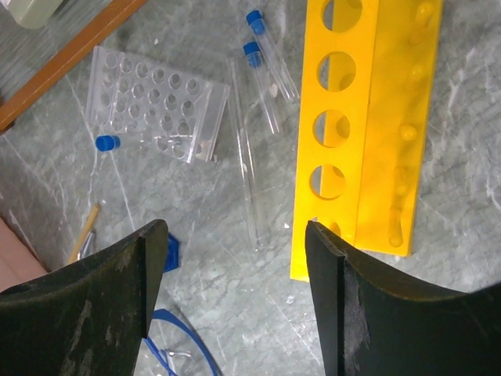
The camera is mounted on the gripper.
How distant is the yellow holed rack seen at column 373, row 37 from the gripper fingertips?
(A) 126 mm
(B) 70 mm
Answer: (A)
